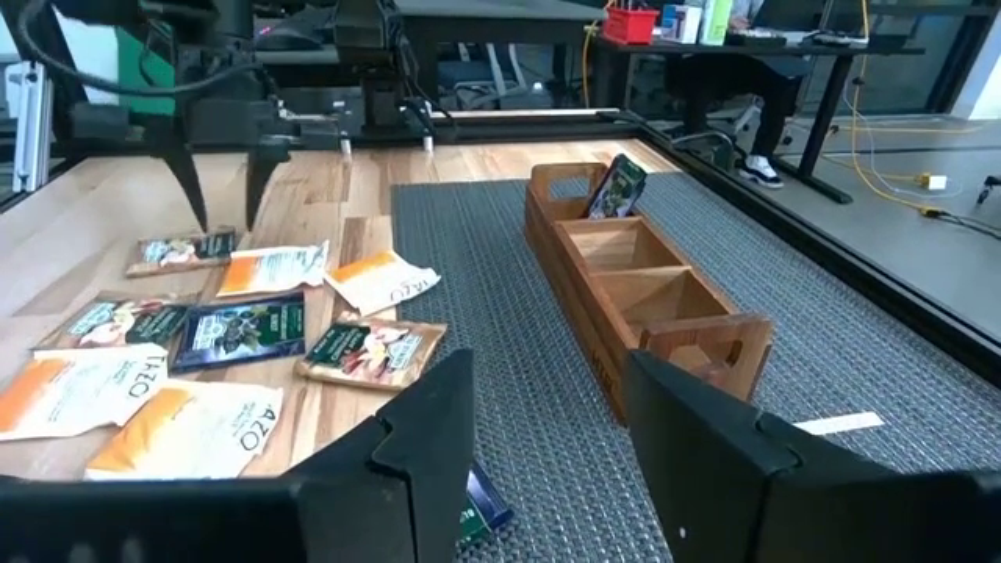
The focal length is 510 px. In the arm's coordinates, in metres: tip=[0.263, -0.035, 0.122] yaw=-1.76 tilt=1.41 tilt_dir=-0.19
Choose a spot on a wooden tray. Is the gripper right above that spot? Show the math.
Wooden tray: at (642, 302)
Spot straight below the gripper: below the picture
Gap right in the picture ≈ 0.079 m
Gap up in the picture ≈ 0.198 m
Picture right, in the arm's axes = (cos(yaw), sin(yaw)) = (cos(-1.76), sin(-1.76)) = (-0.188, -0.982)
Picture up, in the arm's axes = (-sin(yaw), cos(yaw)) = (0.982, -0.188)
Move = gap right * picture right + gap up * picture up = 0.079 * (-0.188, -0.982) + 0.198 * (0.982, -0.188) = (0.180, -0.115) m
New position = tip + move = (0.263, -0.035) + (0.180, -0.115) = (0.443, -0.150) m
Length of the move = sqrt(0.180^2 + (-0.115)^2) = 0.214 m
Lined up (within 0.02 m)? 0.214 >= 0.02, so no
